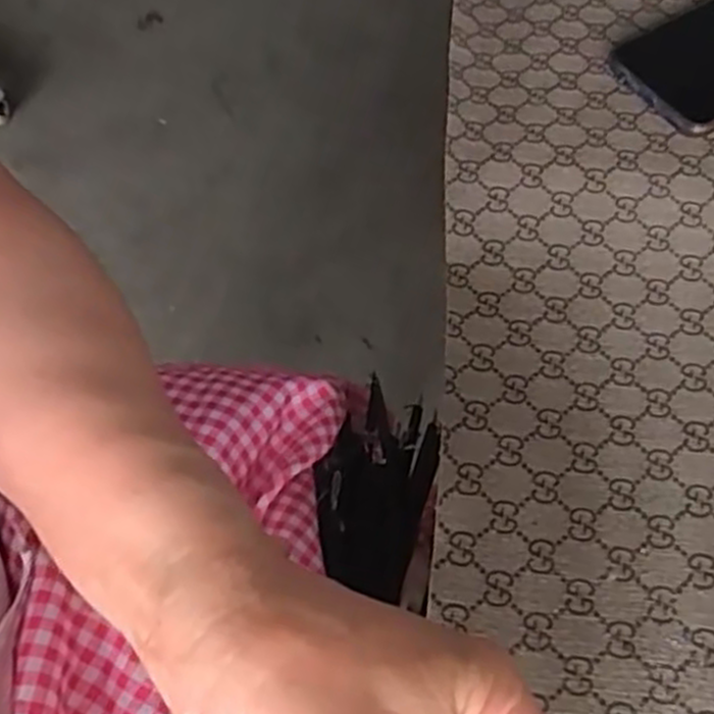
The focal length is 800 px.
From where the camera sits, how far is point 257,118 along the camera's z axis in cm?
136.8

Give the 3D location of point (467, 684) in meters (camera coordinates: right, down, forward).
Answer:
(0.026, 0.076, 0.187)

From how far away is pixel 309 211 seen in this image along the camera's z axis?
4.218ft

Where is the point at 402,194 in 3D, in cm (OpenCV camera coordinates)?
(7.7, -26.1, 128.4)

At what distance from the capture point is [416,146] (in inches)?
50.92

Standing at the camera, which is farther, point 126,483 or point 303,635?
point 126,483

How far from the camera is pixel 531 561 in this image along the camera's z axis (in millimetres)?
308

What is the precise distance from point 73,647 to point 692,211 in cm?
30.6

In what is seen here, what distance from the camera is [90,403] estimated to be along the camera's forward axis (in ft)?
0.777

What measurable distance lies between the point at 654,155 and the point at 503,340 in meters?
0.120

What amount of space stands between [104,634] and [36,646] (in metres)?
0.025

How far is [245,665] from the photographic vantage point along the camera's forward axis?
0.608ft

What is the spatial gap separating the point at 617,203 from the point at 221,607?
10.23 inches

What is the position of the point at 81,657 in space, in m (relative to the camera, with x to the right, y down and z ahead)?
(-0.093, 0.105, 0.309)

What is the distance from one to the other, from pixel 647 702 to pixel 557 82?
29.2 cm

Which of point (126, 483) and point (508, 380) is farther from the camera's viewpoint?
point (508, 380)

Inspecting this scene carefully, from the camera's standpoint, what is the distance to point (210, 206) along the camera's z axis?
1.287 m

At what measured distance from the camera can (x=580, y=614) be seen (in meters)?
0.296

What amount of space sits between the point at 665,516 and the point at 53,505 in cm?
21.4

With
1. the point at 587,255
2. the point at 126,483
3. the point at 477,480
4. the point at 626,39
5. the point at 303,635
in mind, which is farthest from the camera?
the point at 626,39

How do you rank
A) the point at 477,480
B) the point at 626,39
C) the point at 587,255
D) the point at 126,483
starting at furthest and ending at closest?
the point at 626,39 > the point at 587,255 > the point at 477,480 > the point at 126,483

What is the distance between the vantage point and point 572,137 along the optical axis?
1.240 ft

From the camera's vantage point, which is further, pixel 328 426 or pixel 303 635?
pixel 328 426
